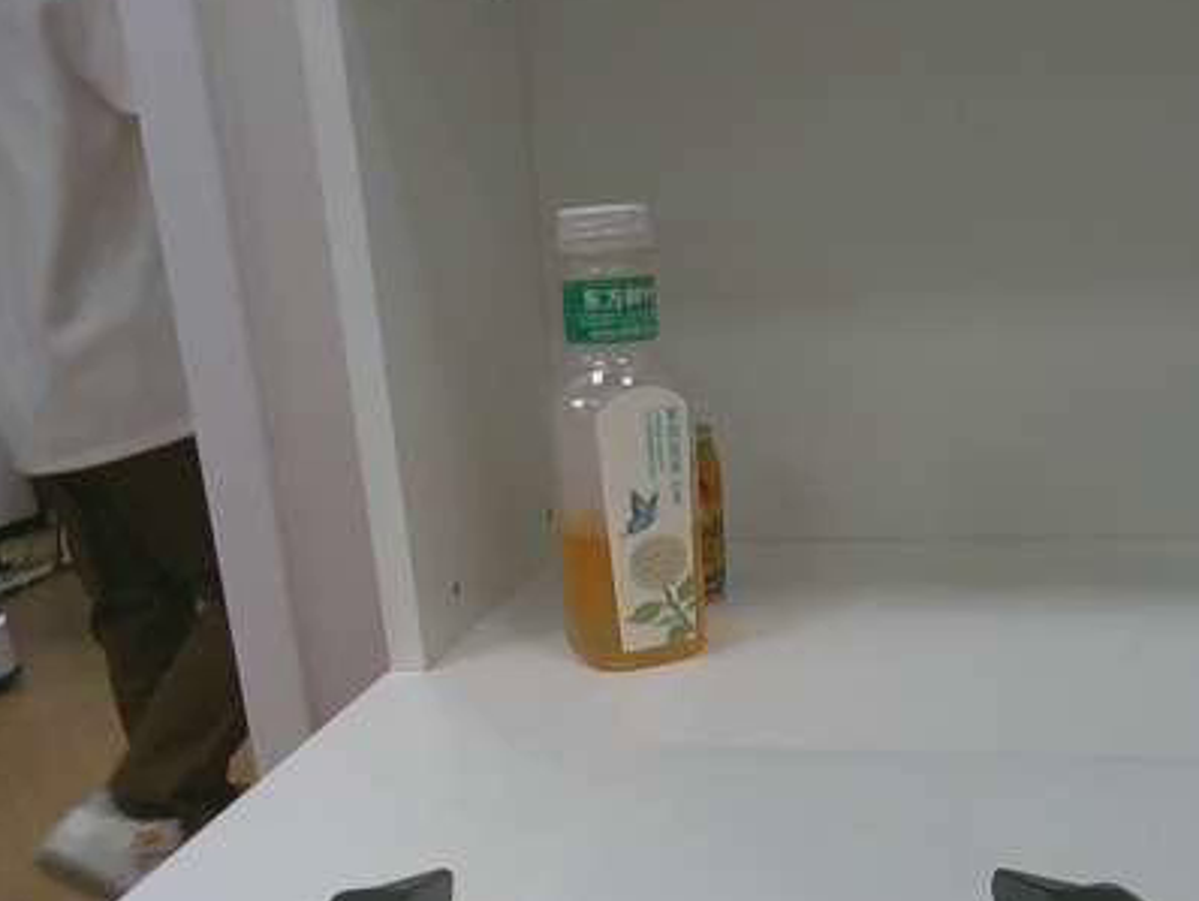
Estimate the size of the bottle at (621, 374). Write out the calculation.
Actual size ≈ 20.3 cm
Edges: (613, 205), (637, 668)
Size in pixels = √((637 − 613)² + (668 − 205)²) = 464 px
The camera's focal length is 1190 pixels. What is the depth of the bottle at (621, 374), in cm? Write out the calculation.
Depth = focal length × actual size / size in pixels = 1190 × 20.3 / 464 = 52.1 cm
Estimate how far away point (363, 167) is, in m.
0.497
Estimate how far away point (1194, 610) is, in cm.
58.0
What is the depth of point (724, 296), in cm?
71.3
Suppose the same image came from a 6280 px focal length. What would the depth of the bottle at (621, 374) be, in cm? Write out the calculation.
Depth = focal length × actual size / size in pixels = 6280 × 20.3 / 464 = 274.8 cm
